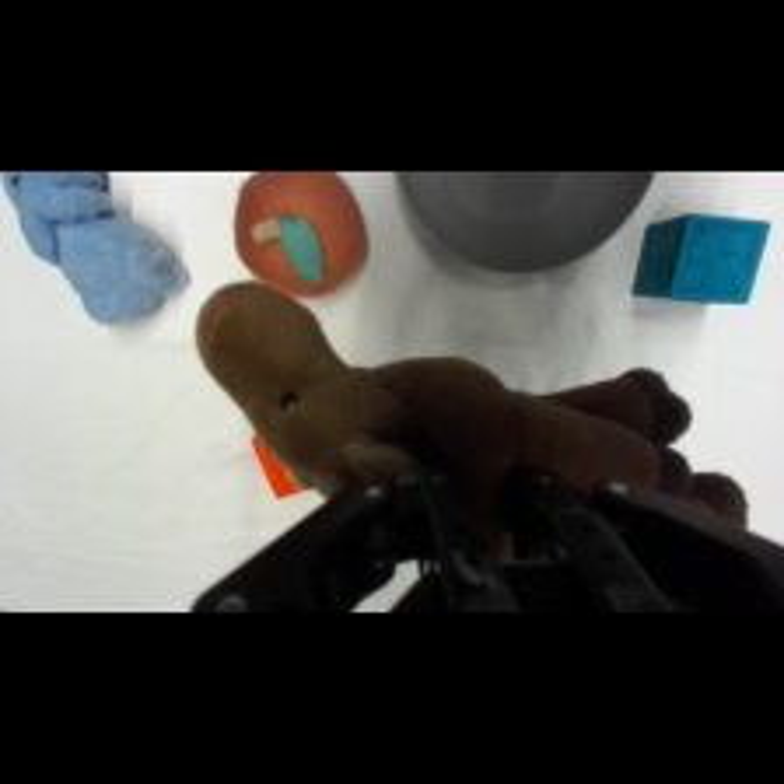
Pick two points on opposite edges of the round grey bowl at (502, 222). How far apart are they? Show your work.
Physical size ≈ 13.9 cm
Opposite edges: (421, 222), (624, 222)
Size in pixels = 624 − 421 = 203 px
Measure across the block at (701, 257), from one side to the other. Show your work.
Physical size ≈ 5.4 cm
Opposite edges: (697, 298), (706, 218)
Size in pixels = √((706 − 697)² + (298 − 218)²) = 81 px
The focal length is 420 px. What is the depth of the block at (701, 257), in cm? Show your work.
Distance from the camera = focal length × physical size / size in pixels = 420 × 5.4 / 81 = 28.0 cm
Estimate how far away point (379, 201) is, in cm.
35.0
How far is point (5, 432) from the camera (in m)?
0.415
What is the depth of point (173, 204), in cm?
35.9
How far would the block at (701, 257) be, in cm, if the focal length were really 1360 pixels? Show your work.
Distance from the camera = focal length × physical size / size in pixels = 1360 × 5.4 / 81 = 90.7 cm
